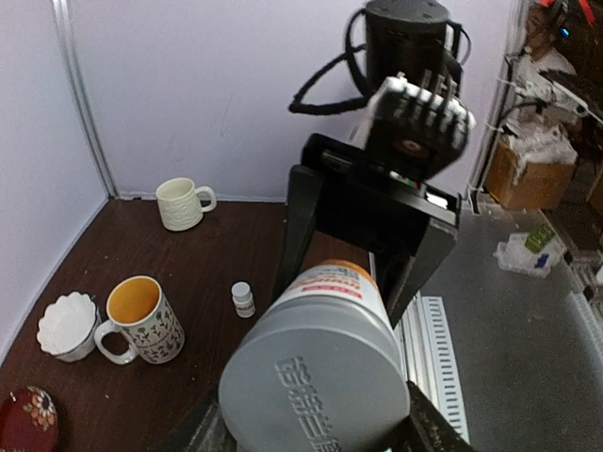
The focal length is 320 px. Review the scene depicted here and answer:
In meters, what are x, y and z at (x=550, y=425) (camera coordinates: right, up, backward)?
(0.375, -0.295, -0.334)

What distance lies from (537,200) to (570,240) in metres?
0.146

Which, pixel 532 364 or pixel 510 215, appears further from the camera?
pixel 510 215

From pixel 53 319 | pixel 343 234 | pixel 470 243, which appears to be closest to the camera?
pixel 343 234

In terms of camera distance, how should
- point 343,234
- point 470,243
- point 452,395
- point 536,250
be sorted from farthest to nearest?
point 470,243 > point 536,250 > point 452,395 > point 343,234

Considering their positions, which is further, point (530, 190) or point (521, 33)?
point (530, 190)

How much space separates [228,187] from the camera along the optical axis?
813 mm

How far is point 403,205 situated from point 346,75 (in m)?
0.543

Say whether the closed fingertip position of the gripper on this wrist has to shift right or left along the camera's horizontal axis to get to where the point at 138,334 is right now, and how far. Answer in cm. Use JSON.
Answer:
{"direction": "left", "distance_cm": 23.3}

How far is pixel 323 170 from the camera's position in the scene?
18.1 centimetres

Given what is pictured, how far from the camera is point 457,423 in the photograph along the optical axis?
365 millimetres

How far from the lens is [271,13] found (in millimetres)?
529

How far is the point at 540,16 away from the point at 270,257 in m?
0.782

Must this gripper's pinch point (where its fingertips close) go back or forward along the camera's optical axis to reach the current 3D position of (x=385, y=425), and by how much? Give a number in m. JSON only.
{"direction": "back", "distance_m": 0.023}

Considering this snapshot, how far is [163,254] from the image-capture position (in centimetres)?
62.0

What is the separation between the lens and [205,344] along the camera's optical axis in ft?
1.547

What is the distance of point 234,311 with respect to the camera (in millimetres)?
521

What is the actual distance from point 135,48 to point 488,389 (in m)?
0.973

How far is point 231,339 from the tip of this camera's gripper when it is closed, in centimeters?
42.3

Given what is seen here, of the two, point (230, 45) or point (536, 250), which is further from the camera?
point (230, 45)

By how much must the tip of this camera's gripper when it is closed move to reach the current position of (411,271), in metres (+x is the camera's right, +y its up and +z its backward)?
(0.053, 0.034, -0.070)

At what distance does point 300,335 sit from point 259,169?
73.8cm

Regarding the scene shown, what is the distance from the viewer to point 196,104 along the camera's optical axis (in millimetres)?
668

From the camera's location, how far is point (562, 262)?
0.594 m

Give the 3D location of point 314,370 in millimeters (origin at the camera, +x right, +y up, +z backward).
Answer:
(1, -31, -69)

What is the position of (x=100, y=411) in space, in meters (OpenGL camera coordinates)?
(-0.322, -0.270, -0.363)

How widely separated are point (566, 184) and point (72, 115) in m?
1.345
